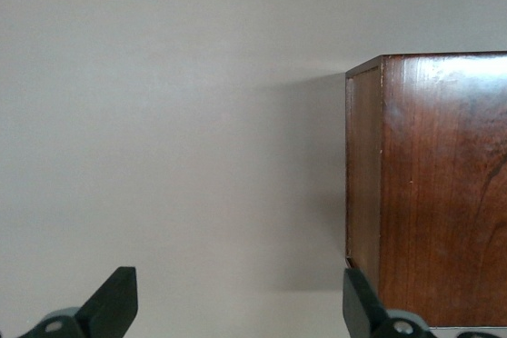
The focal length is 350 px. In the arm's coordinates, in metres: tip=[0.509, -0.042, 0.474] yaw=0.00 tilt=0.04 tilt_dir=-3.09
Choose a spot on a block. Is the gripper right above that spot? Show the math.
Block: pixel (447, 138)
Spot straight below the gripper: (267, 164)
Error right in the image ≈ 0.221 m
Error up in the image ≈ 0.053 m
Image right, in the arm's axes = (cos(yaw), sin(yaw)) = (cos(0.00), sin(0.00)) = (1.000, 0.000)
Image up, in the arm's axes = (-sin(yaw), cos(yaw)) = (0.000, 1.000)
Move = error right × image right + error up × image up = 0.221 × (1.000, 0.000) + 0.053 × (0.000, 1.000) = (0.221, 0.053) m
Goal = tip + move = (0.509, -0.042) + (0.221, 0.053) = (0.730, 0.011) m
Distance to move = √(0.221² + 0.053²) = 0.227 m
Lined up (within 0.02 m)? 0.227 ≥ 0.02, so no
